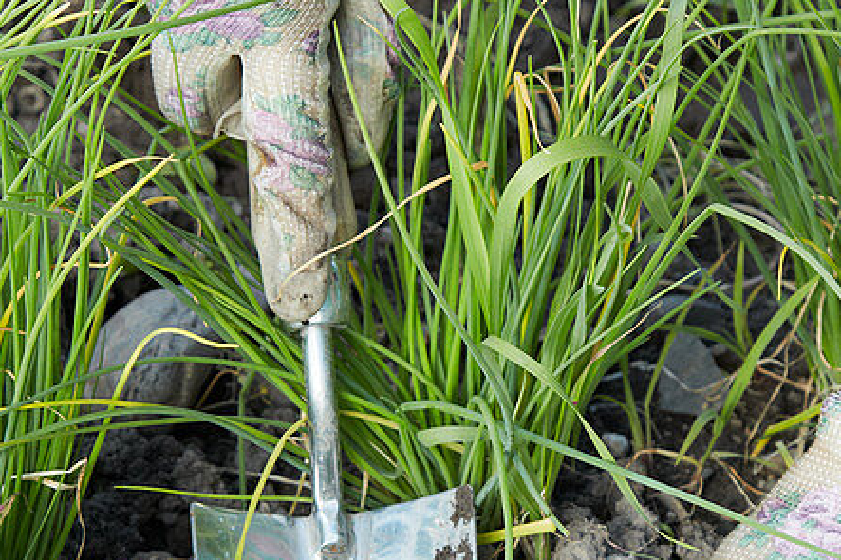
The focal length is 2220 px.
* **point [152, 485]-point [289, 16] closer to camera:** point [289, 16]
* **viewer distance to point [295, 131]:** 687 mm
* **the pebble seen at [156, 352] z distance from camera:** 802 mm
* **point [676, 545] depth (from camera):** 741 mm
